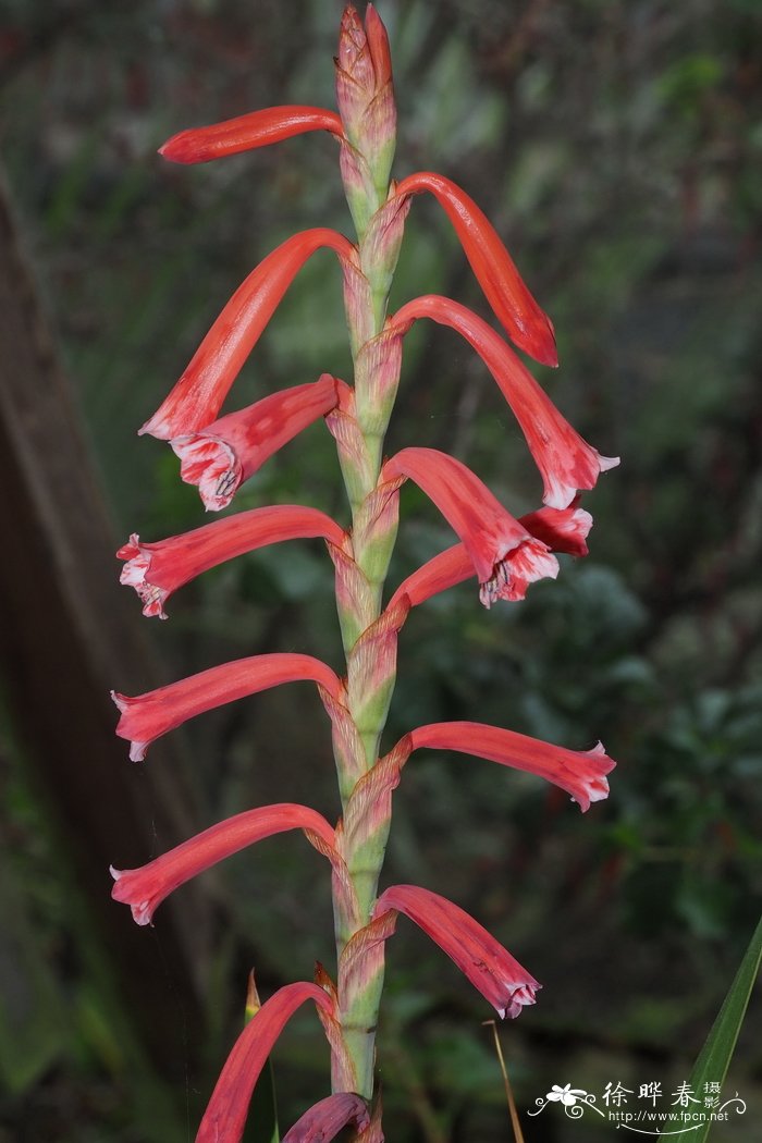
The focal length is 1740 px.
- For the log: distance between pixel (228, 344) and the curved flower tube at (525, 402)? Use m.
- My estimate is 0.053 m.
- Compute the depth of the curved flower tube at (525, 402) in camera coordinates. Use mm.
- Maybe 306 mm.
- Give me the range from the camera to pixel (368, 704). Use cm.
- The camera is 29.2 cm from pixel (368, 704).
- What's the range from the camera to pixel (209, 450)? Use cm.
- Approximately 30.6 cm.
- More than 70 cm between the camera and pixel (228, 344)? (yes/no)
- No.
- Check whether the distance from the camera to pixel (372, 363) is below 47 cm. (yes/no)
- Yes.
